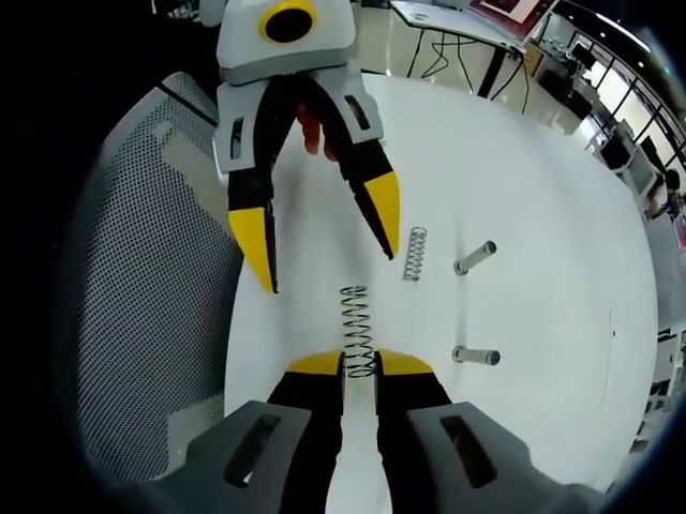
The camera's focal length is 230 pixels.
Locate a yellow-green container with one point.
I'd need a view that shows the yellow-green container, and this one doesn't.
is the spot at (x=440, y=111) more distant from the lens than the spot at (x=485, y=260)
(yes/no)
yes
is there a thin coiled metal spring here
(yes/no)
yes
